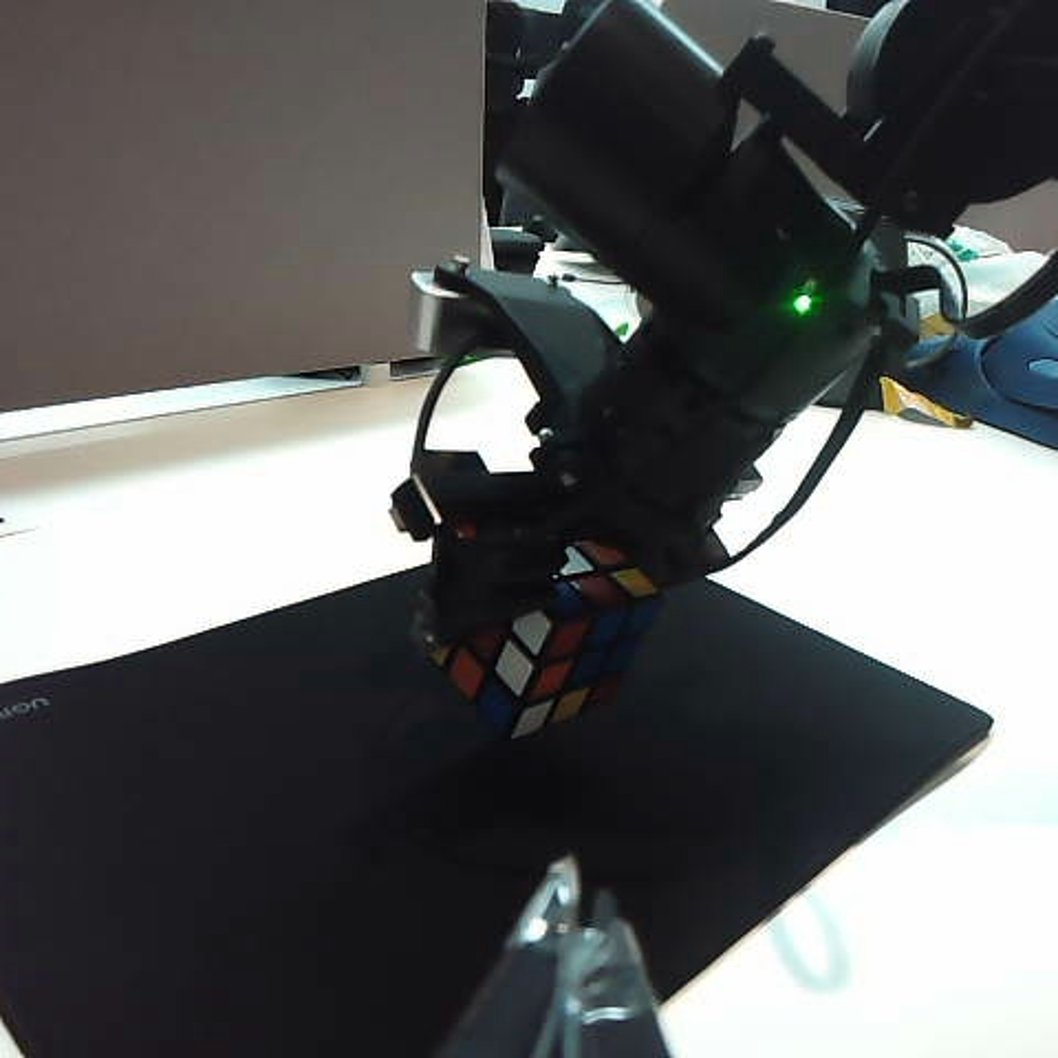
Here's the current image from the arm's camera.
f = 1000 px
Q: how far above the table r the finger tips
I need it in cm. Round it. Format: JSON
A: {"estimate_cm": 18}
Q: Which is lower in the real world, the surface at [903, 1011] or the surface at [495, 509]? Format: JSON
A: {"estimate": "surface at [903, 1011]"}
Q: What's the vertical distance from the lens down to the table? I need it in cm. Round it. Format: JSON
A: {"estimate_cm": 25}
